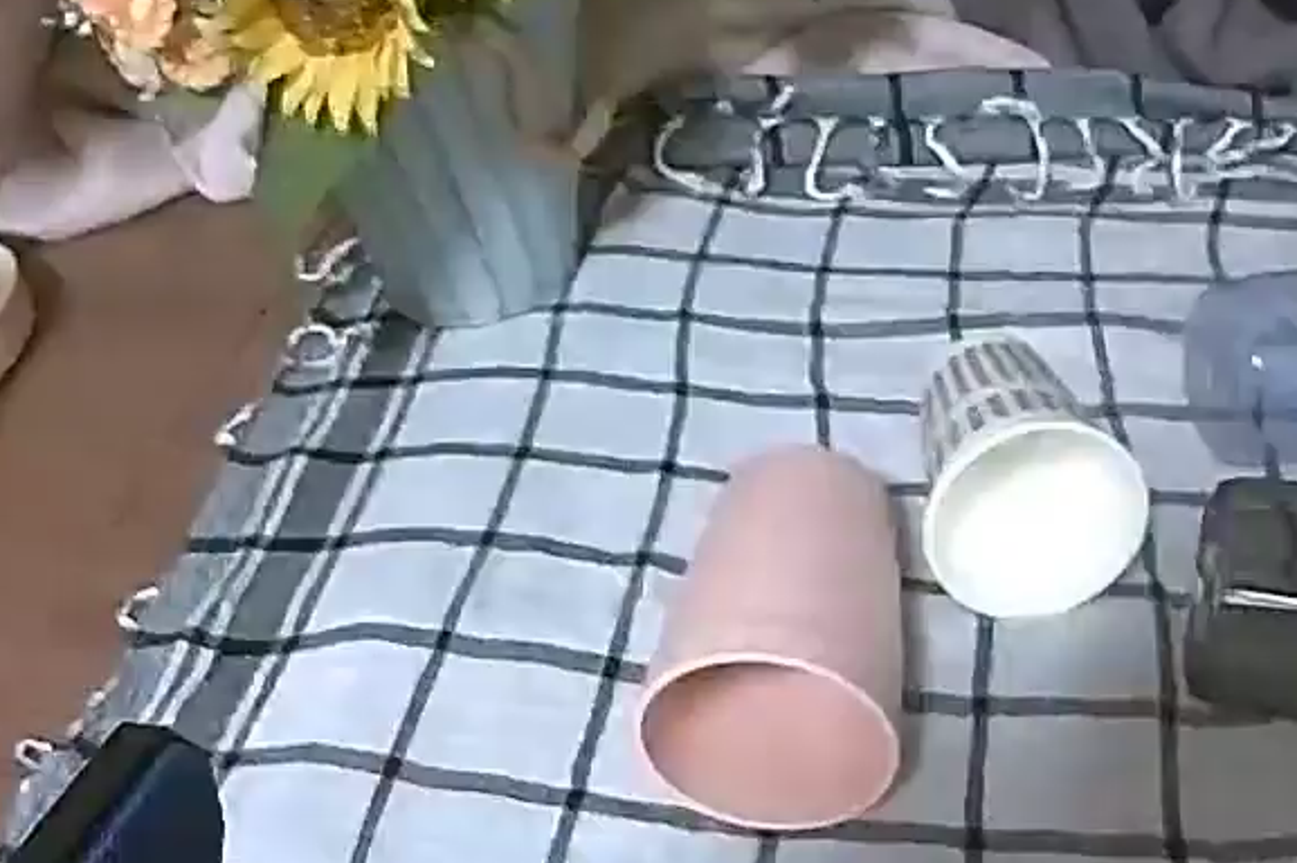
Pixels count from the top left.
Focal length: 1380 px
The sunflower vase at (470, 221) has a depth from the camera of 0.603 m.
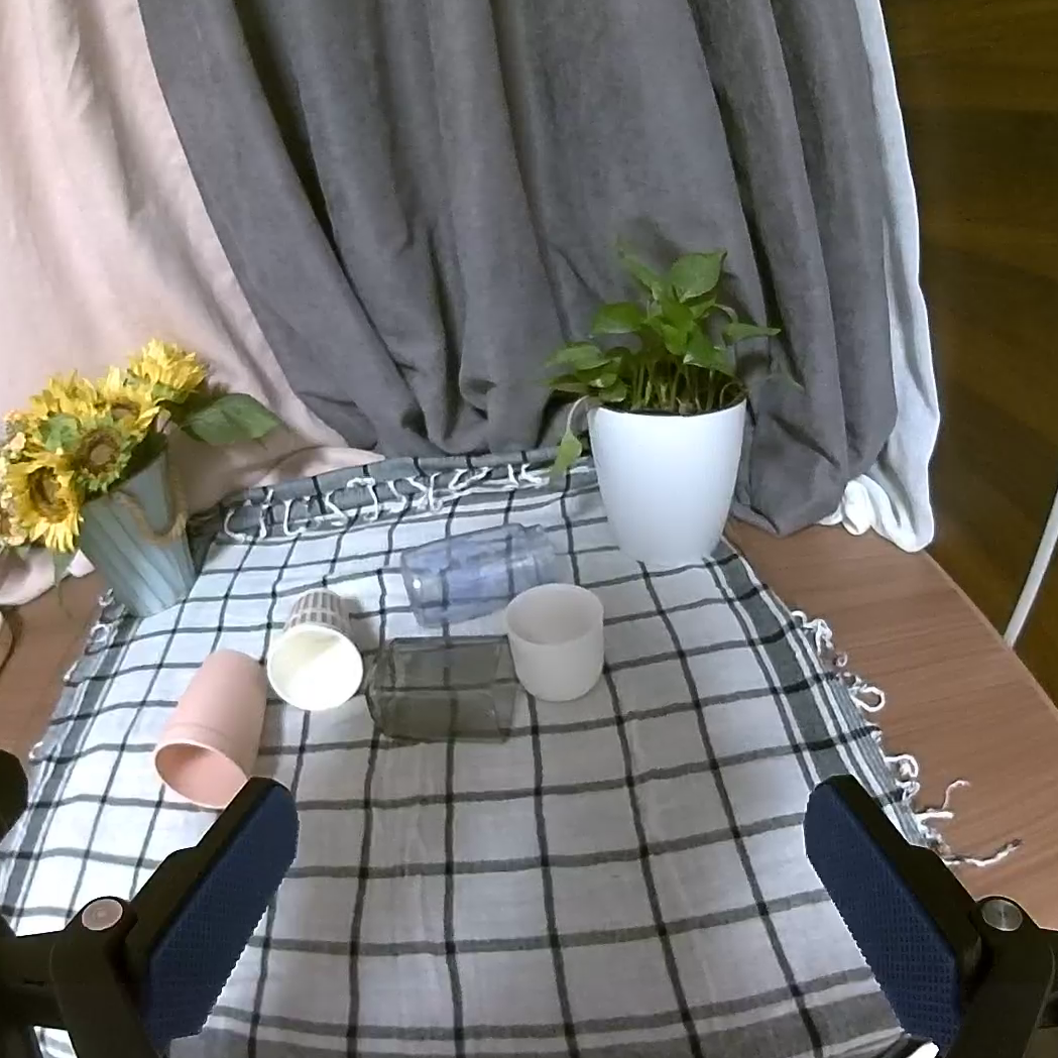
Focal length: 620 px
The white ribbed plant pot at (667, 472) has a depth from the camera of 0.503 m.
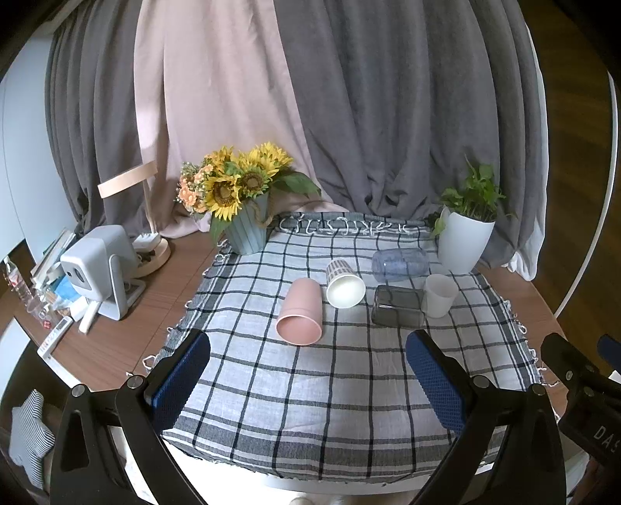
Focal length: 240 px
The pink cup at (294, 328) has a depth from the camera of 0.398 m.
